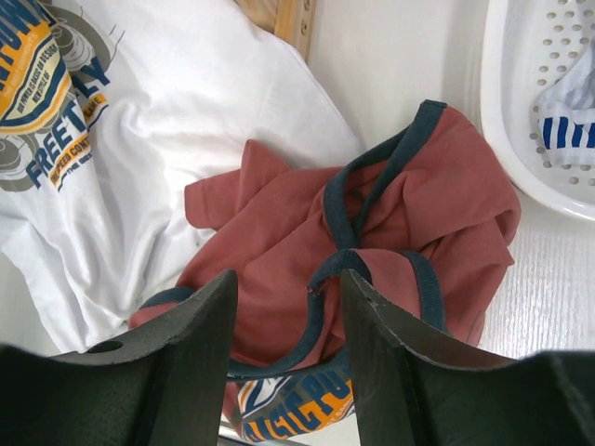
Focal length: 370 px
Prompt: Tell me: the surface at (404, 330) or the surface at (481, 111), which is nearer the camera?
Response: The surface at (404, 330)

Prompt: the surface at (434, 65) or the surface at (345, 414) nearer to camera
Response: The surface at (345, 414)

Prompt: Judging from the image, how far is the surface at (434, 65) from the surface at (157, 75)? (Unit: cm) No need to be exact. Spell it out.
Response: Twenty-six centimetres

Prompt: how far away is the surface at (278, 36) from the camera in this shot
(Unit: cm) No need to be exact. Spell it out.
Response: Thirty-one centimetres

Prompt: Guess how far the surface at (157, 75) is from the lens. (Unit: cm) No need to be exact. Spell it out.
Response: Thirty-five centimetres

Prompt: From this vantage point, how far off is the surface at (97, 75)? (Unit: cm) No need to be exact. Spell it out.
Response: Thirty-five centimetres

